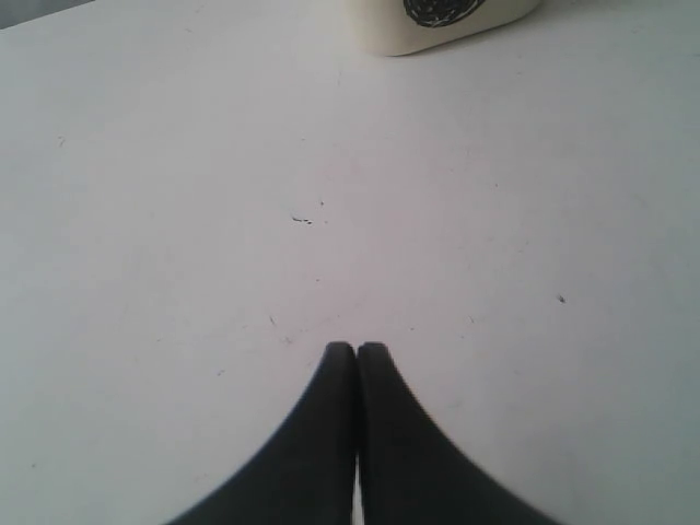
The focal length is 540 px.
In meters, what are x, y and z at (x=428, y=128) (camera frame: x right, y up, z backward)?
(0.053, 0.072, -0.355)

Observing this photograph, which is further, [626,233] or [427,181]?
[427,181]

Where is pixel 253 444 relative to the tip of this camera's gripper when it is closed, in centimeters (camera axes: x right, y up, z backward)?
(-4.2, -5.6, -11.0)

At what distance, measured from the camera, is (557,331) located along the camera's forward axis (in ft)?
0.769

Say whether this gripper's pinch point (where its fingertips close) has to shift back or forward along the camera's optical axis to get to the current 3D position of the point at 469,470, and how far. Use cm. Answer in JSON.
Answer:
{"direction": "back", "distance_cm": 4.8}

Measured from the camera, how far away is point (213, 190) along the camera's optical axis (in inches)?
14.21

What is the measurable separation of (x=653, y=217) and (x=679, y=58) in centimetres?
14.7

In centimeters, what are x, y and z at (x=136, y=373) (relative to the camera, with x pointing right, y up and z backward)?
(-10.6, -6.7, -27.0)

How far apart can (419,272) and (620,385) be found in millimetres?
101

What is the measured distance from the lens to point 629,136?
1.014 ft

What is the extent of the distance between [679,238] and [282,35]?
14.69 inches

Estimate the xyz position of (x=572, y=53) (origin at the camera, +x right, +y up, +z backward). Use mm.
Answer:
(155, 128, -376)

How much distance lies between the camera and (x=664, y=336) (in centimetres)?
22.3

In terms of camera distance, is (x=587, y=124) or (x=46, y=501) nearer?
(x=46, y=501)

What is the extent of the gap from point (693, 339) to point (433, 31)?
26.8 centimetres

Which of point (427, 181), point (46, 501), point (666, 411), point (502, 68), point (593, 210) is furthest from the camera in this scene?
point (502, 68)

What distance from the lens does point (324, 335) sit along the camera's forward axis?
0.854ft

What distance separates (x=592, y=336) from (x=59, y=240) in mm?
326

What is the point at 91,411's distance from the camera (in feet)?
0.854

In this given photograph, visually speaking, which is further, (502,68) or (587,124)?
(502,68)

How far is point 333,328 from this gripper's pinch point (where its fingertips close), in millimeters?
143

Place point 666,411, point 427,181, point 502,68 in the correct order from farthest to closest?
point 502,68
point 427,181
point 666,411

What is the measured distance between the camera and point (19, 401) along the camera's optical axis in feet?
0.900

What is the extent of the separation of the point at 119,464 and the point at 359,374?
7.34 inches

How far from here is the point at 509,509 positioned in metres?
0.062

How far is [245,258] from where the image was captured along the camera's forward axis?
0.309 m

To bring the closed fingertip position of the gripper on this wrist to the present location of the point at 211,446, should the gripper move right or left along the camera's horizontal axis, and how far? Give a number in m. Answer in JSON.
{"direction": "left", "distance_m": 0.060}
